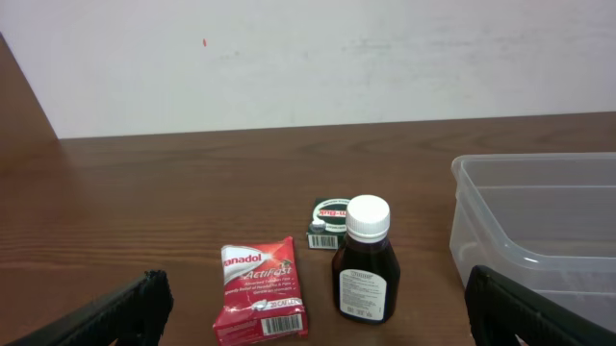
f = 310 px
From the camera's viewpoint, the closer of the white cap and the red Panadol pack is the white cap.
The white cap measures 2.9 centimeters across.
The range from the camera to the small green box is 33.1 centimeters.
